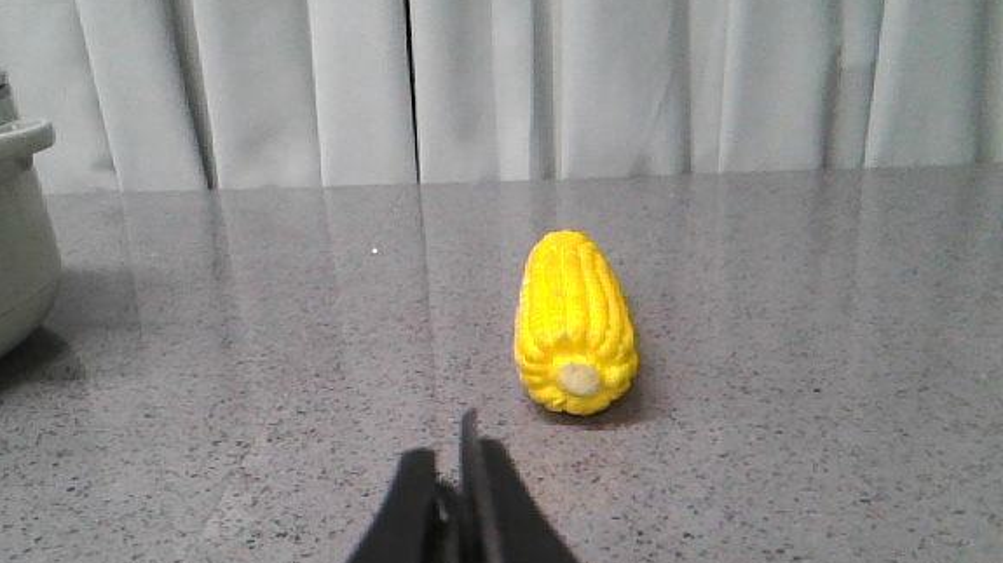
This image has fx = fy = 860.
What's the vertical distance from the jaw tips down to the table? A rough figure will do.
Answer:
111 mm
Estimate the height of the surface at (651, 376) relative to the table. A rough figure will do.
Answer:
0 mm
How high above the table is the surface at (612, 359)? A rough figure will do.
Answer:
31 mm
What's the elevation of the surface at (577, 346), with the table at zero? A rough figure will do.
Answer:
36 mm
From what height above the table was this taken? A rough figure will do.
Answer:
179 mm
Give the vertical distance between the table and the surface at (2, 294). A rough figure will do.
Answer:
47 mm
